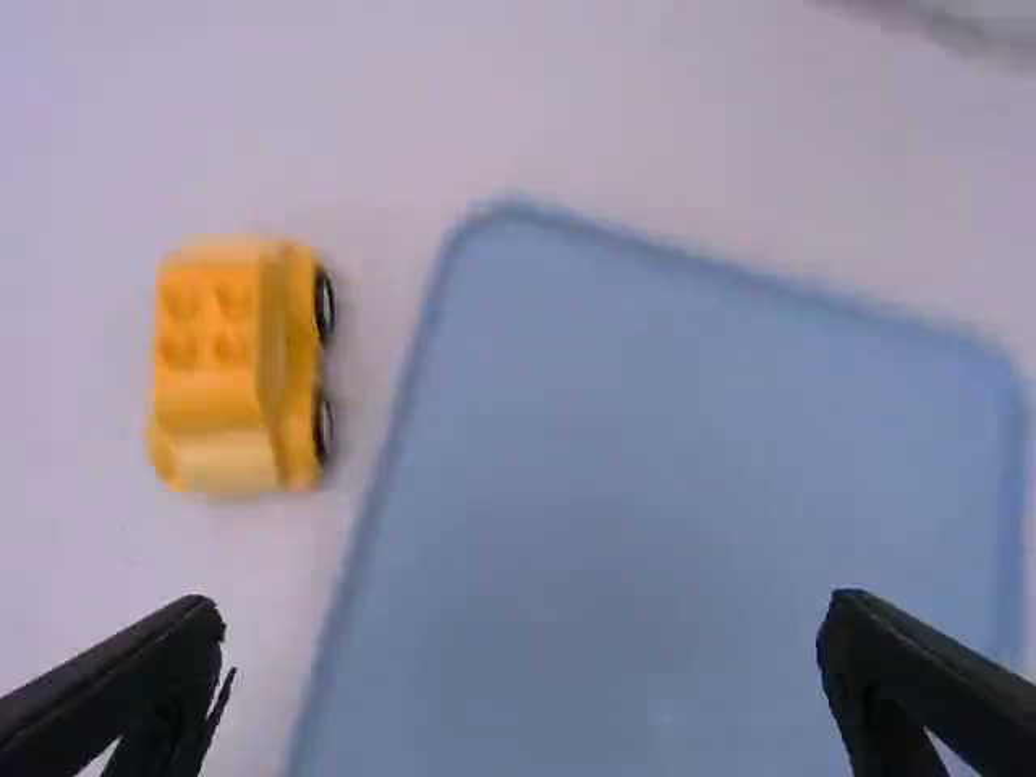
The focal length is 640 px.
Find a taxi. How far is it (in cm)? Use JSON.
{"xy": [237, 366], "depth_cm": 20.7}
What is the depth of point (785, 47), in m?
0.33
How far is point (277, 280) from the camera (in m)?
0.23
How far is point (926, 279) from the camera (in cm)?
31.0
